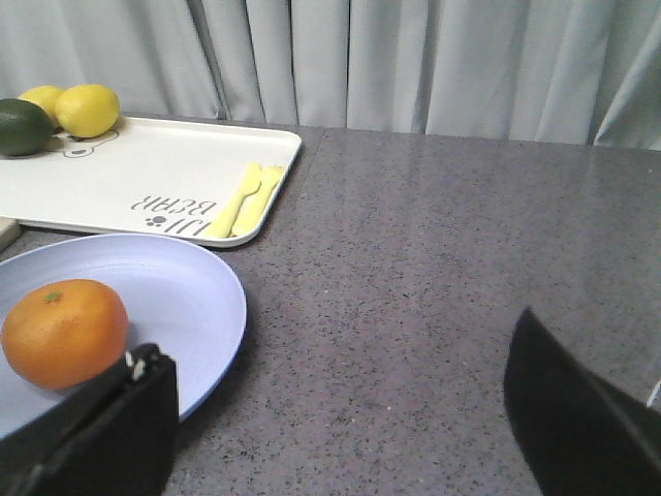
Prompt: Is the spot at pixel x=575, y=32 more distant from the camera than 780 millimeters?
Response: No

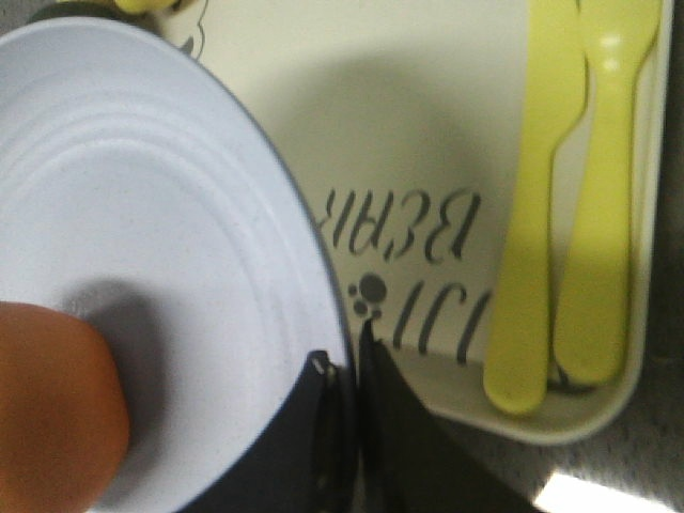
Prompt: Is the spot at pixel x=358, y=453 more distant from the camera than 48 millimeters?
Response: Yes

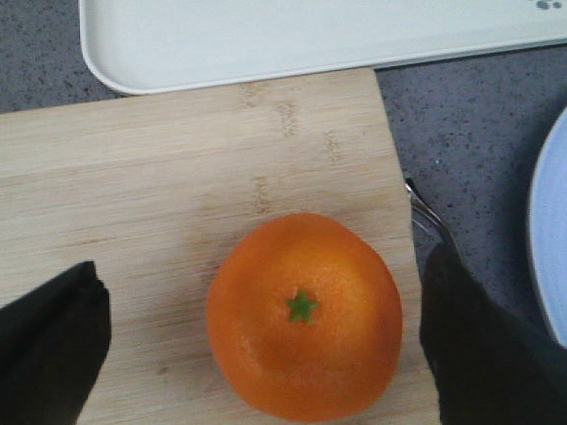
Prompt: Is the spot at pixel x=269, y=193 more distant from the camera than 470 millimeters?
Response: No

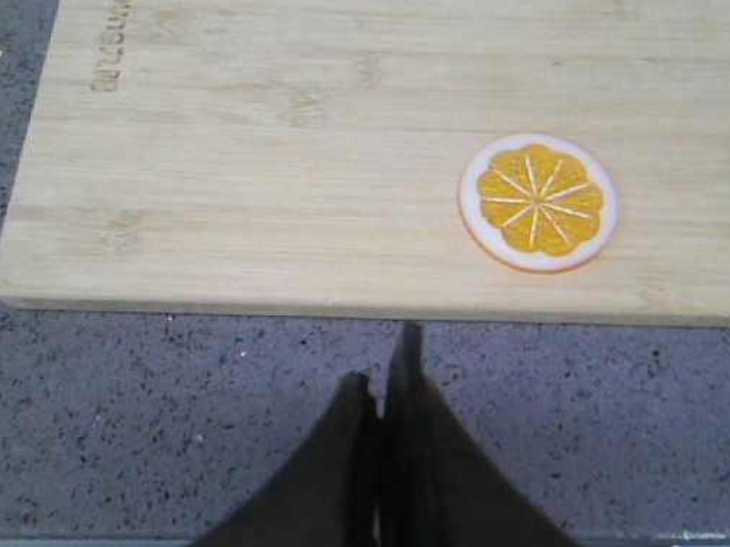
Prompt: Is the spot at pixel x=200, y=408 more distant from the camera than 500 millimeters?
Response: No

